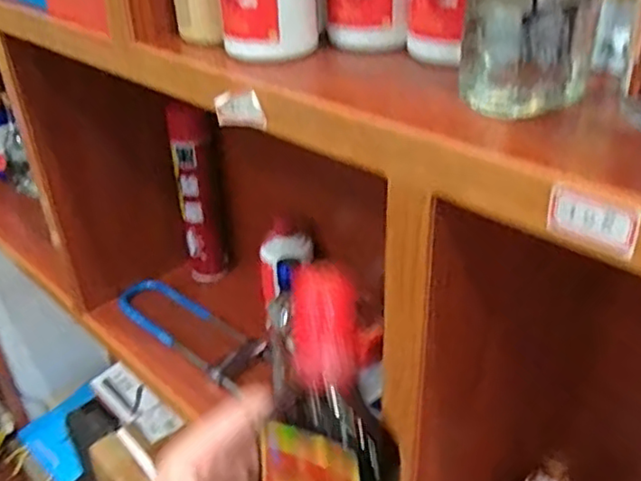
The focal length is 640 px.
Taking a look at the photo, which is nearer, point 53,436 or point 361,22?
point 361,22

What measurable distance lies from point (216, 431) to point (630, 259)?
21.4 centimetres

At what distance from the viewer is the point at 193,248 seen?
1.052 metres

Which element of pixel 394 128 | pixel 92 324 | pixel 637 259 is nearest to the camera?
pixel 637 259

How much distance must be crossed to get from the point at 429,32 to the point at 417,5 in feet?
0.069

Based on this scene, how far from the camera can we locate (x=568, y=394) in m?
0.686

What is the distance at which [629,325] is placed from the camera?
0.659 meters

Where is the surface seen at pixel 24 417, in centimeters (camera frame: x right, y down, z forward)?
(-85.4, 51.0, 182.7)

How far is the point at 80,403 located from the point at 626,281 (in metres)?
1.378

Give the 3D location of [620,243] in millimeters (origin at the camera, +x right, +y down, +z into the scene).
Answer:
(141, 1, 302)

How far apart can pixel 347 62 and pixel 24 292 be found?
136.3 centimetres

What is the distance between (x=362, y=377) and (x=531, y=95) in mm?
223

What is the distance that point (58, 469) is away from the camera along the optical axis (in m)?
1.710

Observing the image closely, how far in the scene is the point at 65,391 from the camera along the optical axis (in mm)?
1827

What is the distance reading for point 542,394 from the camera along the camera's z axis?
68.7 cm

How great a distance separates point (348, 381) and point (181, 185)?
78.5 cm

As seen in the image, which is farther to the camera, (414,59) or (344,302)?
(414,59)

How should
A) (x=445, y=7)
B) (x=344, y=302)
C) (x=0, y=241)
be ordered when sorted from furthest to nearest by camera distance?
(x=0, y=241), (x=445, y=7), (x=344, y=302)

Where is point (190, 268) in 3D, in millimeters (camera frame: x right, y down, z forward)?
(-226, 48, 1102)

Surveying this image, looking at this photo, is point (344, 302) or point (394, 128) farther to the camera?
point (394, 128)

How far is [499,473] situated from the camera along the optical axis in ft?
2.226

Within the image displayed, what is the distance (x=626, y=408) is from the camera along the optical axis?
672mm

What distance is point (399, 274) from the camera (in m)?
0.426
